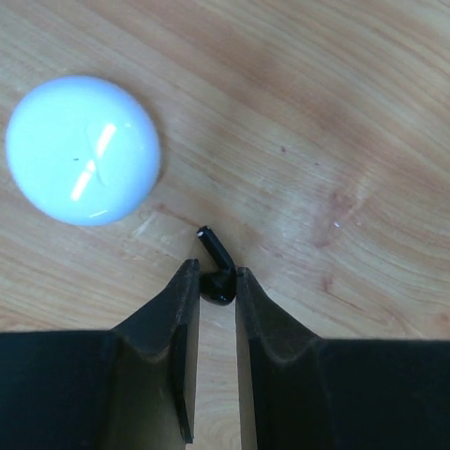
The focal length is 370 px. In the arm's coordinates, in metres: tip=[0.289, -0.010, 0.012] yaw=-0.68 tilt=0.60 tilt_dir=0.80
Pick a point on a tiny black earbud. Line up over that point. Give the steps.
Tiny black earbud: pixel (213, 247)
Going straight down, the gripper lands at: (217, 273)
Offset right in the image: about -0.002 m
Offset up in the image: about 0.012 m
Image right, in the arm's axes = (cos(yaw), sin(yaw)) = (cos(-0.68), sin(-0.68)) = (0.778, -0.629)
Image up, in the arm's axes = (-sin(yaw), cos(yaw)) = (0.629, 0.778)
Move = offset right * image right + offset up * image up = -0.002 * (0.778, -0.629) + 0.012 * (0.629, 0.778) = (0.006, 0.011) m
New position = tip + move = (0.289, -0.010) + (0.006, 0.011) = (0.295, 0.001) m
Length of the move = sqrt(0.006^2 + 0.011^2) = 0.013 m
Lined up before the move (within 0.02 m)? 0.013 < 0.02, so yes
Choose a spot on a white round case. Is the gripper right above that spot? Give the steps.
White round case: pixel (83, 150)
Going straight down, the gripper lands at: (217, 273)
Offset right in the image: about -0.044 m
Offset up in the image: about 0.050 m
Image right, in the arm's axes = (cos(yaw), sin(yaw)) = (cos(-0.68), sin(-0.68)) = (0.778, -0.629)
Image up, in the arm's axes = (-sin(yaw), cos(yaw)) = (0.629, 0.778)
Move = offset right * image right + offset up * image up = -0.044 * (0.778, -0.629) + 0.050 * (0.629, 0.778) = (-0.003, 0.067) m
New position = tip + move = (0.289, -0.010) + (-0.003, 0.067) = (0.286, 0.057) m
Length of the move = sqrt((-0.003)^2 + 0.067^2) = 0.067 m
Lined up (within 0.02 m)? 0.067 >= 0.02, so no
